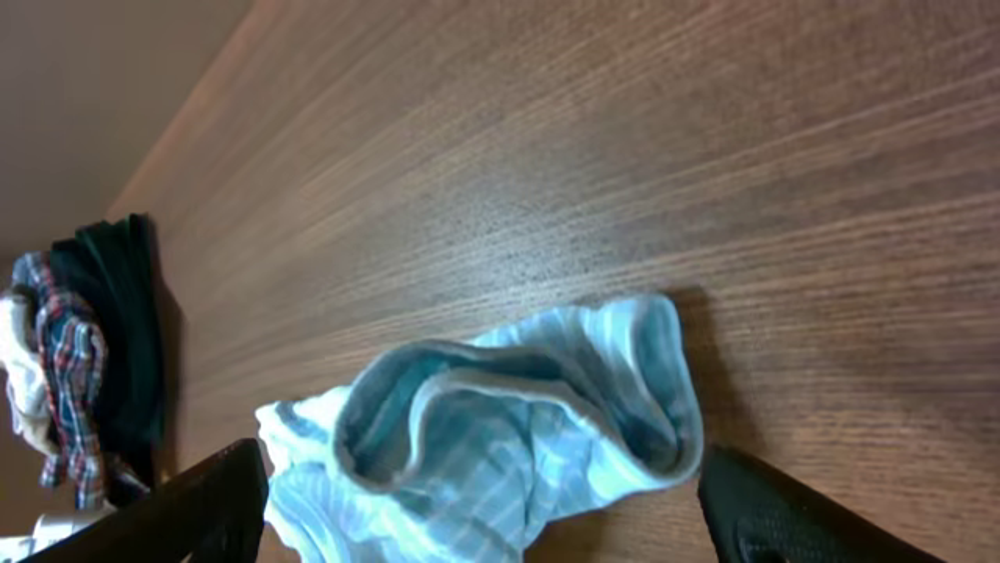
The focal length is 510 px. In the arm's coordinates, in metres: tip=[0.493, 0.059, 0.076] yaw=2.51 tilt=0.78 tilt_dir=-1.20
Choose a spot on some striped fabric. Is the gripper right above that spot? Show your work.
Striped fabric: at (488, 437)
Spot straight below the gripper: (651, 390)
Gap right in the picture ≈ -0.047 m
Gap up in the picture ≈ -0.020 m
Picture right, in the arm's axes = (cos(yaw), sin(yaw)) = (cos(2.51), sin(2.51)) = (-0.807, 0.590)
Picture up, in the arm's axes = (-sin(yaw), cos(yaw)) = (-0.590, -0.807)
Move = gap right × picture right + gap up × picture up = -0.047 × (-0.807, 0.590) + (-0.020) × (-0.590, -0.807) = (0.050, -0.012) m
Target = tip + move = (0.493, 0.059) + (0.050, -0.012) = (0.543, 0.047) m
Length of the move = √(0.050² + (-0.012)²) = 0.051 m
Lined up (within 0.02 m)? 0.051 ≥ 0.02, so no
